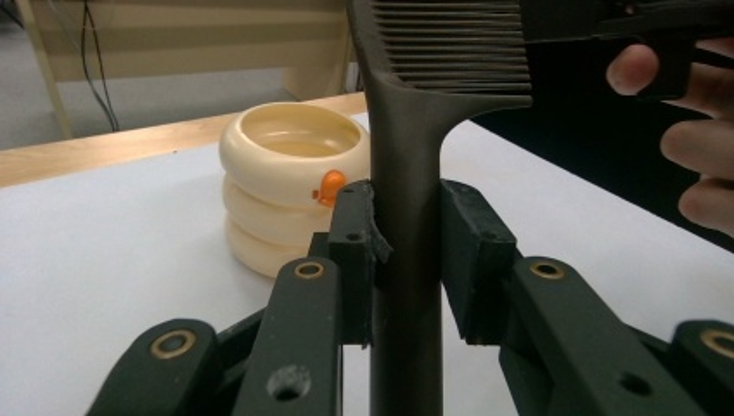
[request] Are the camera and pixel column 77, row 347 separated by more than 31 centimetres? Write 1 for yes and 0 for no.
[reply] 0
[request] Are the camera and pixel column 26, row 54 separated by more than 100 centimetres? Write 1 for yes and 0 for no.
[reply] 1
[request] Are the camera and pixel column 606, row 392 separated by more than 6.2 centimetres? Write 1 for yes and 0 for no.
[reply] 0
[request] Are the camera and pixel column 243, row 40 separated by more than 64 centimetres? Write 1 for yes and 0 for no.
[reply] 1
